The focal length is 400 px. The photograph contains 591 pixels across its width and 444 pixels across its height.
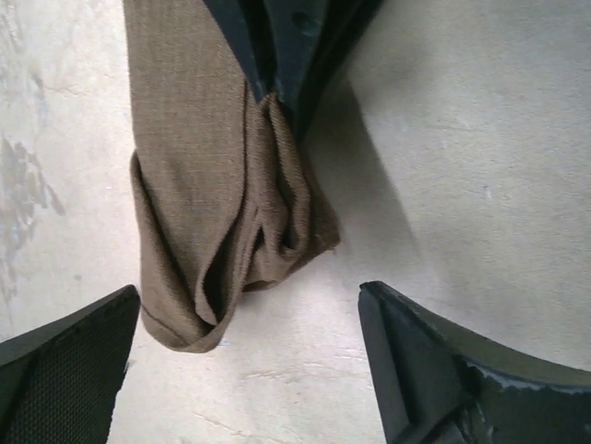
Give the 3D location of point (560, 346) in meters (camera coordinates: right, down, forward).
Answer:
(0.098, 0.046, 0.151)

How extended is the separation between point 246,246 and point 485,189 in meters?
0.107

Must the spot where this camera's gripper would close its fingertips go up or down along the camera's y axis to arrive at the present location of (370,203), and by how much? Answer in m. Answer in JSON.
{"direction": "up", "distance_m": 0.035}

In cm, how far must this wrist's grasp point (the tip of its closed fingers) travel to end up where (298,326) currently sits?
7.1

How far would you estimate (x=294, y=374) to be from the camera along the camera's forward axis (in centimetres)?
21.6

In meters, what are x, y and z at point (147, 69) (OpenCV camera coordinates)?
(-0.085, -0.087, 0.222)

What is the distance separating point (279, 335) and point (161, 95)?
0.489 ft

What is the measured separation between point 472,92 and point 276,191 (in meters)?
0.084

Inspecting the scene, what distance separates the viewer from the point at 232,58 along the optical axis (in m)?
0.195

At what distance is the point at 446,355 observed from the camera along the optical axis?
9.4 centimetres

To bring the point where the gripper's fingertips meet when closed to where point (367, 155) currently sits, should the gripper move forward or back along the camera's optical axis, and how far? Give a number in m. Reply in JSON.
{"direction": "forward", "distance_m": 0.032}

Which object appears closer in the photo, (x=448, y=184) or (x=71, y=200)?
(x=448, y=184)

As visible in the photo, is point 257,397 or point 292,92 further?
point 257,397

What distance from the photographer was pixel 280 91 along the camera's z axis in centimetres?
14.9

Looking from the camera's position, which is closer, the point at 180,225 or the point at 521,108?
the point at 521,108

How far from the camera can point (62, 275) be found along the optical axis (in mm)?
329

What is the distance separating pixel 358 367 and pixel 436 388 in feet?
0.327

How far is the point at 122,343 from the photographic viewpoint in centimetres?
13.0

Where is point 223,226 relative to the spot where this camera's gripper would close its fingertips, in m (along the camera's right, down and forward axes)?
(-0.022, -0.024, 0.060)

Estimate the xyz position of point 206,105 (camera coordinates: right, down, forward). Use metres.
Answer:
(-0.047, -0.061, 0.207)

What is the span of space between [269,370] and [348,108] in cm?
14.7

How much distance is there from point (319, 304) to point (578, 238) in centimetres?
11.1

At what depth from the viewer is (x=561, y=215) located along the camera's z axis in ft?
0.479

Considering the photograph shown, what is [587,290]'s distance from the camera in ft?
0.476

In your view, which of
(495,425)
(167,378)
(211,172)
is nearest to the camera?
(495,425)

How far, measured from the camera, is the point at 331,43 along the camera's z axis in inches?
5.71

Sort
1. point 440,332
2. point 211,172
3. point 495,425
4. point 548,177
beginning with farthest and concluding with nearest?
1. point 211,172
2. point 548,177
3. point 440,332
4. point 495,425
